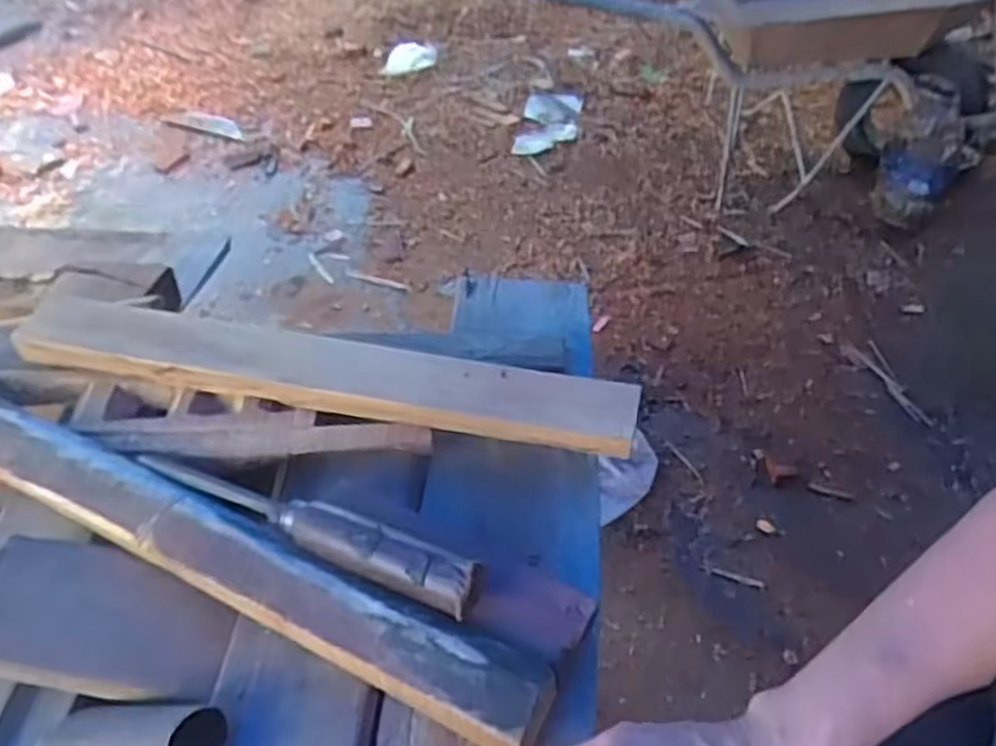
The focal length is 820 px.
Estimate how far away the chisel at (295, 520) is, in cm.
48.2
